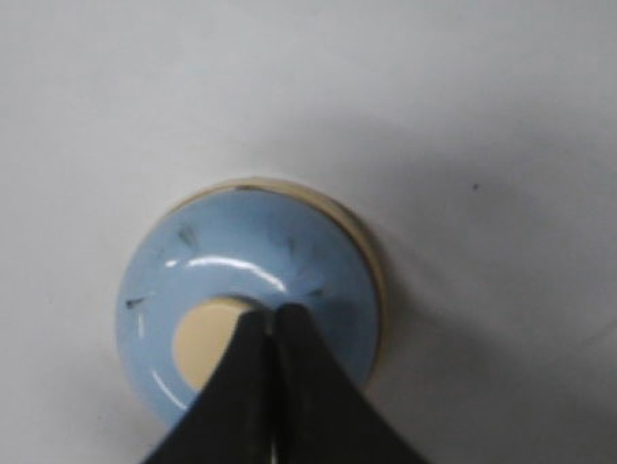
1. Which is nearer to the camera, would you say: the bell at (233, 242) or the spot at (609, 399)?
the bell at (233, 242)
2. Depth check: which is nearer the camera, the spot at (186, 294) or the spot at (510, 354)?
the spot at (186, 294)
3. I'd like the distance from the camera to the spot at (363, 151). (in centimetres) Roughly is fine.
roughly 17 cm
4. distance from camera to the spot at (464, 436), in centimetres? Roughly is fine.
roughly 18 cm
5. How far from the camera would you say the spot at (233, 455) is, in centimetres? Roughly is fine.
roughly 7 cm
